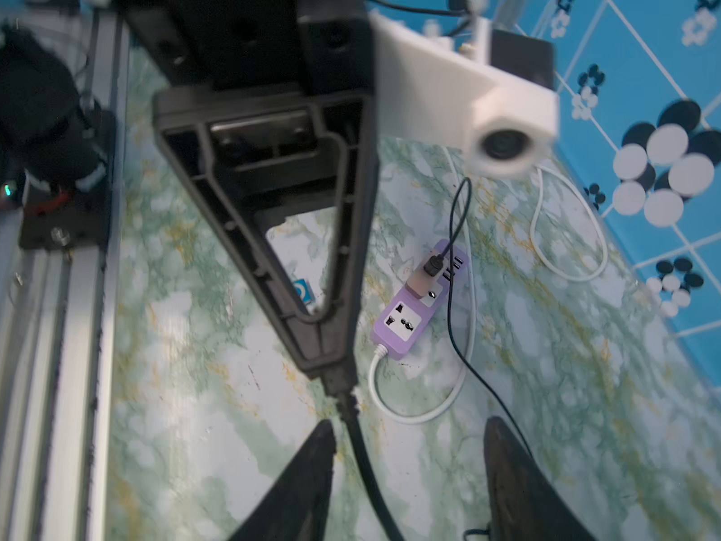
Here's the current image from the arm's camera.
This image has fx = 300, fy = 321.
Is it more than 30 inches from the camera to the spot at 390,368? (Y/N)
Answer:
N.
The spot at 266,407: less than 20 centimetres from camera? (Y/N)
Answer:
N.
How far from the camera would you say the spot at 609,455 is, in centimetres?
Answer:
34.1 centimetres.
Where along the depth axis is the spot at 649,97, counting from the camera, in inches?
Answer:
15.7 inches.
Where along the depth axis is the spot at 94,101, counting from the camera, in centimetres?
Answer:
44.5 centimetres.
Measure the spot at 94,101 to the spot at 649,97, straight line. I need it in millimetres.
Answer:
783 millimetres.
